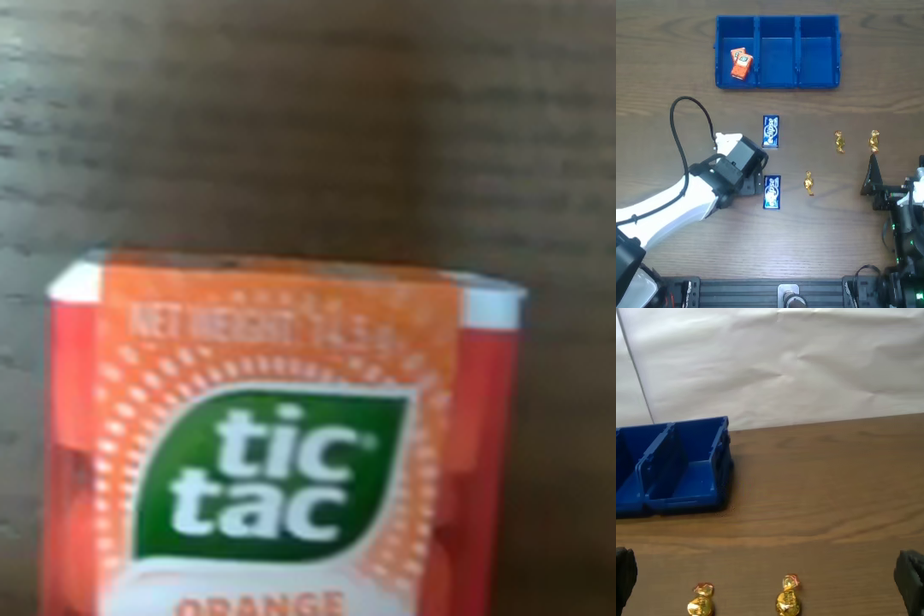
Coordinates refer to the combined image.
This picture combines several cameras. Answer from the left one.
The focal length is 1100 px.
**How far is the spot at x=167, y=228 from where the picture was taken?**
around 0.099 metres

**does the orange box at pixel x=265, y=559 exceed 0.1 metres in distance from the camera**
nope

**Which has more distance from the camera: the spot at x=32, y=417 or the spot at x=302, y=603?**
the spot at x=32, y=417

**Find the distance between the spot at x=441, y=417 and the camera.**
around 0.078 metres

**how far away is the spot at x=144, y=316 from the camera in this shot**
around 0.074 metres

**What's the depth to the spot at x=438, y=471?**
around 0.078 metres

**dist the orange box at pixel x=265, y=559 to the spot at x=32, y=417?**
around 0.033 metres

